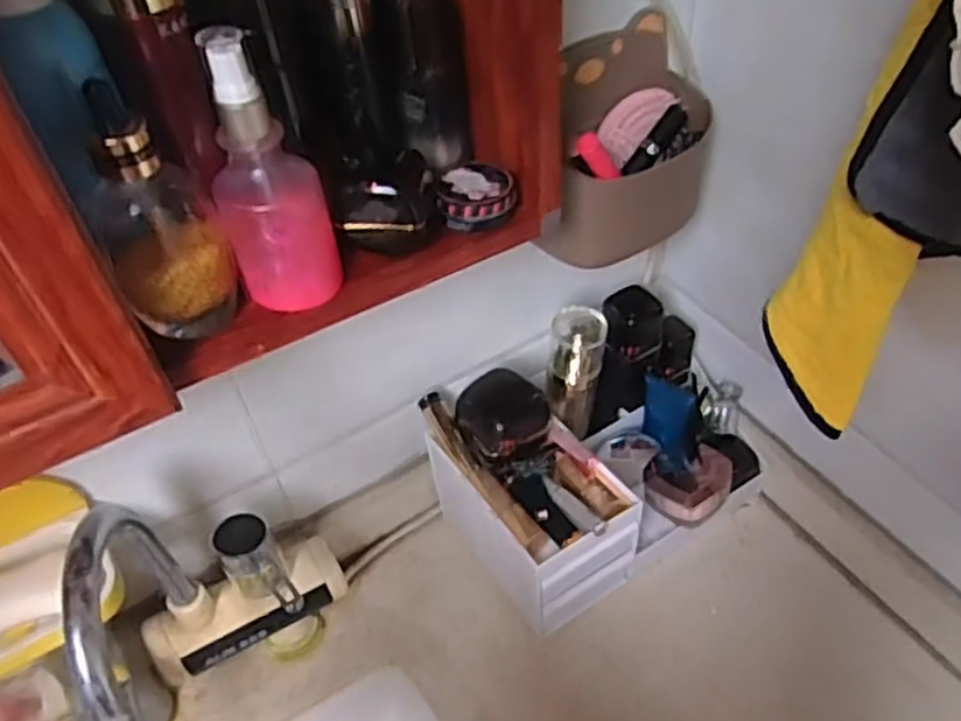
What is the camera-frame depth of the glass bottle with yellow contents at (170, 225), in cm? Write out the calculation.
Edge pixels: (91, 80), (205, 337)
Real span across the line of sight ≈ 13.9 cm
Apparent span = √((205 - 91)² + (337 - 80)²) = 281 px
Focal length ≈ 780 px
Distance from the camera = focal length × real span / apparent span = 780 × 13.9 / 281 = 38.6 cm
